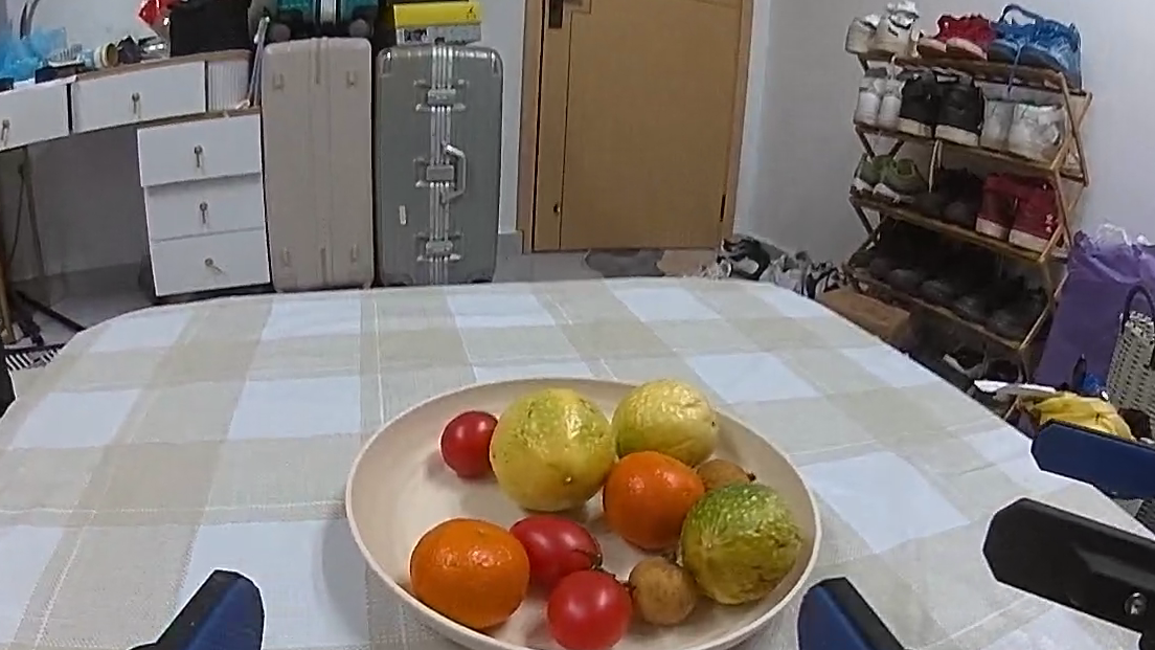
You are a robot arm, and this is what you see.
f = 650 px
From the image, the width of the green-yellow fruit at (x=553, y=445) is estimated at 2.5 inches.
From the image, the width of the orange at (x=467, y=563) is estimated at 1.9 inches.
